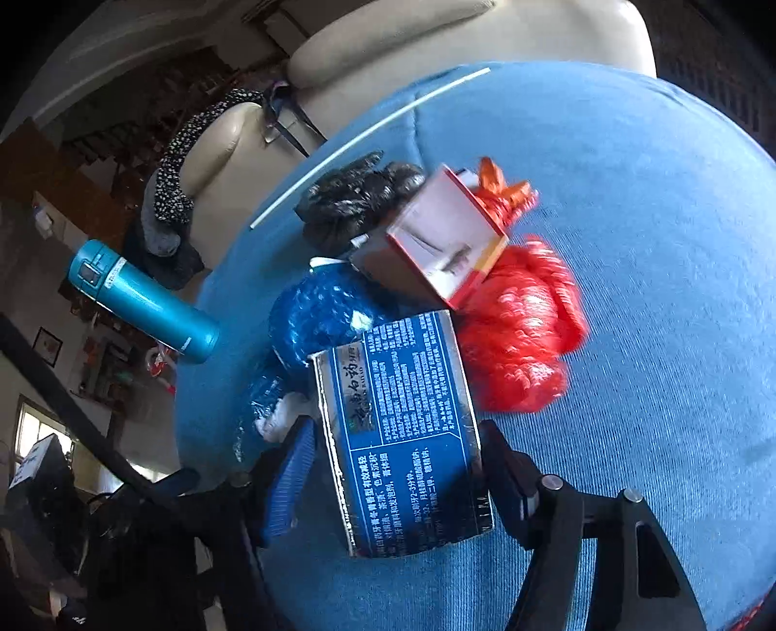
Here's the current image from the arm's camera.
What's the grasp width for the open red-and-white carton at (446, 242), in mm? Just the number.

44

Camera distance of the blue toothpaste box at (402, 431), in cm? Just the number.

9.7

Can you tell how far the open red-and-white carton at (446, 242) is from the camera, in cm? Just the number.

11.6

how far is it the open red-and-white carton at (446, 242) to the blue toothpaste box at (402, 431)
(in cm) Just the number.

7.5

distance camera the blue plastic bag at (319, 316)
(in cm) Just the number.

13.2

